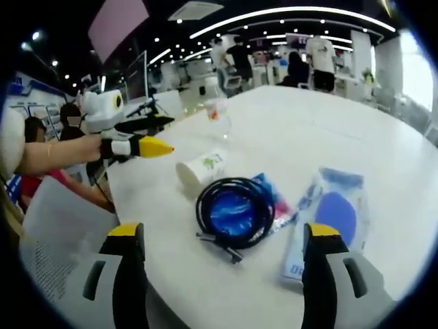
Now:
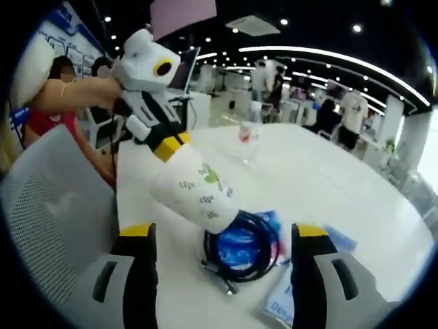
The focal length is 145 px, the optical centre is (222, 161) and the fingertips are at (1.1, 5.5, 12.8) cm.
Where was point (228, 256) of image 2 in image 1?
[227, 228]
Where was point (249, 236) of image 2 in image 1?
[246, 205]
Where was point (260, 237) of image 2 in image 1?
[255, 202]
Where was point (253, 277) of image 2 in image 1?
[258, 238]
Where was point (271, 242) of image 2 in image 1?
[268, 203]
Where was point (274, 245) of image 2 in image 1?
[272, 205]
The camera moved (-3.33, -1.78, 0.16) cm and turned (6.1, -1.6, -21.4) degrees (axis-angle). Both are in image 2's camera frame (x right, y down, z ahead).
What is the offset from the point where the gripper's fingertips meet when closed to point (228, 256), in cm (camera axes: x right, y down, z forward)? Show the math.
Same point in image 1: (227, 228)
Lens distortion: too large to triangulate
Depth ≈ 17.6 cm
Right of the camera ≈ 0.9 cm
Down from the camera ≈ 13.6 cm
Offset = (right, down, depth) - fingertips = (0.9, 13.6, 17.6) - (1.1, 5.5, 12.8) = (-0.2, 8.1, 4.8) cm
Between the fingers? no
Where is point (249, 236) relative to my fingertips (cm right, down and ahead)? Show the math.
Same point in image 1: (246, 205)
Lens distortion: too large to triangulate
Depth ≈ 19.5 cm
Right of the camera ≈ 4.1 cm
Down from the camera ≈ 11.3 cm
Offset = (right, down, depth) - fingertips = (4.1, 11.3, 19.5) - (1.1, 5.5, 12.8) = (3.0, 5.8, 6.7) cm
Between the fingers? no
